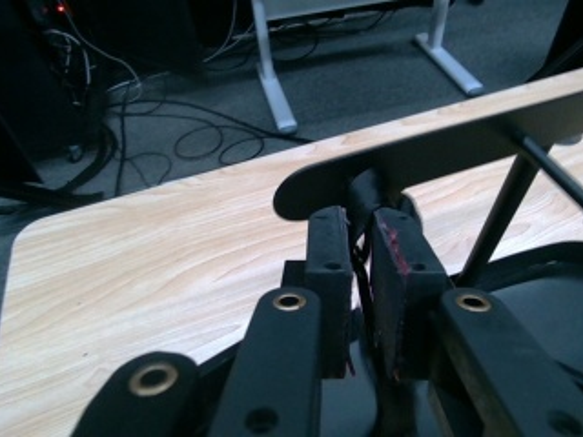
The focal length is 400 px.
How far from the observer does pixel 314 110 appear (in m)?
1.49

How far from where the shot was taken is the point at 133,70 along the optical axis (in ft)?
5.49

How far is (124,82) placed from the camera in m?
1.70

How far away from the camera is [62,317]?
0.32m

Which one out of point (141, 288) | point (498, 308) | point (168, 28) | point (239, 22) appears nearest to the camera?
point (498, 308)

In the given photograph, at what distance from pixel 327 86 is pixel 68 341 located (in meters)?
1.45

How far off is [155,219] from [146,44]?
1.38m

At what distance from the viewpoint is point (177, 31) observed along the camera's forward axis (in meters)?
1.37

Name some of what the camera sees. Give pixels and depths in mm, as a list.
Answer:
- bar (480,128): 129 mm

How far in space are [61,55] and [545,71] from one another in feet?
5.53

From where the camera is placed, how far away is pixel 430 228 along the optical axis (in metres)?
0.34

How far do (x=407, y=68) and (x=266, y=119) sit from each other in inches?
25.43

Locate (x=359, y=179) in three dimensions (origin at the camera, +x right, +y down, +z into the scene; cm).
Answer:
(1.8, -1.0, 10.5)

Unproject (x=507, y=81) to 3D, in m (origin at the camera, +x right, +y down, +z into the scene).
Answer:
(0.861, -0.549, 1.512)

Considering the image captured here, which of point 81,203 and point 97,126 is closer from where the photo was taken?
point 81,203

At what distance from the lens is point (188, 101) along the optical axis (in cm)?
160.3

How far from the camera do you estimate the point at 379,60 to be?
1671 mm

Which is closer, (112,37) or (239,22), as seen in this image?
(112,37)
